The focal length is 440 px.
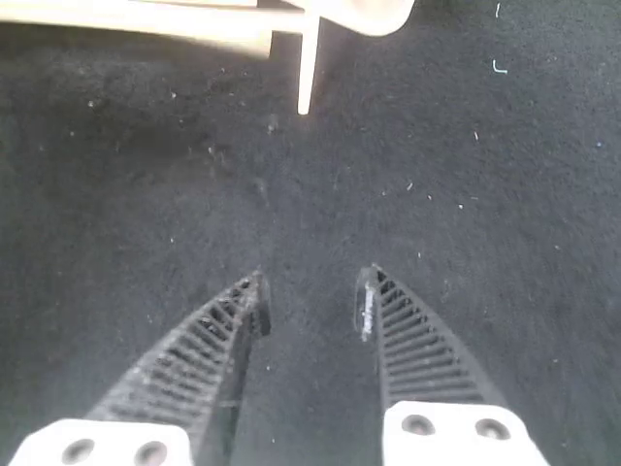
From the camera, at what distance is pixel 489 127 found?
200 millimetres

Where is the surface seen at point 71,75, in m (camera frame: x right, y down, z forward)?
(-0.103, -0.067, 0.194)

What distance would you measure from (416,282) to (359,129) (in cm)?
7.2

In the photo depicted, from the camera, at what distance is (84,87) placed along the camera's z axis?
193 mm

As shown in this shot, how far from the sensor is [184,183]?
18.3cm

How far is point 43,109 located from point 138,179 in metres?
0.053

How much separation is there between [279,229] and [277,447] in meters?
0.080

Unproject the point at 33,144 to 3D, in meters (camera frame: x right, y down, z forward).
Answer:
(-0.113, -0.034, 0.184)

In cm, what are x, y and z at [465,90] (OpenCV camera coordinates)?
(7.4, -6.3, 20.5)

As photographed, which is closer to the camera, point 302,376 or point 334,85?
point 302,376

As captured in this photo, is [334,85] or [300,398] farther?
[334,85]

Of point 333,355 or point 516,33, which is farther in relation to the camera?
point 516,33

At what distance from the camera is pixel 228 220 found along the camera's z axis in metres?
0.180

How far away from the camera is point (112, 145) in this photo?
0.609 feet

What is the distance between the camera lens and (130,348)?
162 millimetres

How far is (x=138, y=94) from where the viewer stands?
194mm

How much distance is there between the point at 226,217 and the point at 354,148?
0.209 feet

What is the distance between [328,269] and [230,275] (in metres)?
0.039

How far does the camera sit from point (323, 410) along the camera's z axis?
16.1 cm

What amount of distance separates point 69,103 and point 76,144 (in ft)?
0.066

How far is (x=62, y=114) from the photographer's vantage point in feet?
0.618
